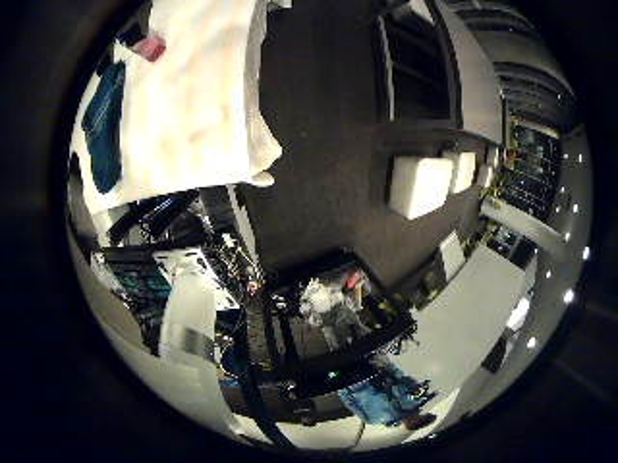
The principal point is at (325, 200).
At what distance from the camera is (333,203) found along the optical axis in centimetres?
101.1

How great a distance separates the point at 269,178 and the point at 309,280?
73.2cm

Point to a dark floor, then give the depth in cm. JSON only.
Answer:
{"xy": [329, 116], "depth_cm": 85.8}

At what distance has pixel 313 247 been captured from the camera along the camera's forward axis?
1.036 m

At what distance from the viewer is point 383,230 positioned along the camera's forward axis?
1.331 m

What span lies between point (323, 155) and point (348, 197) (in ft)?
1.179

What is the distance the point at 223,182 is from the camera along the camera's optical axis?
22.2 centimetres

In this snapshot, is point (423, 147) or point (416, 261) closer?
point (423, 147)

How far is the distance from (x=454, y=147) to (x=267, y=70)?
231.8cm

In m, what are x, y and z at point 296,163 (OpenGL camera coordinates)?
(-0.198, 0.168, -0.843)

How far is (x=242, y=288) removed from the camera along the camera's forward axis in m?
0.562

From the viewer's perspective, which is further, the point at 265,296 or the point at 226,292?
the point at 265,296

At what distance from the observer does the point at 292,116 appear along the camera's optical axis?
30.41 inches

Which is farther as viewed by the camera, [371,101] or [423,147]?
[423,147]

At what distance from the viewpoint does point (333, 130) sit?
889 mm

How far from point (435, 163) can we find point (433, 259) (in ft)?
8.192

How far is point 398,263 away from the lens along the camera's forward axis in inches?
66.94

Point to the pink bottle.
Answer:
(145, 43)

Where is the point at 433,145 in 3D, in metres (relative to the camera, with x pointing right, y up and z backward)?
(1.145, 0.506, -1.361)
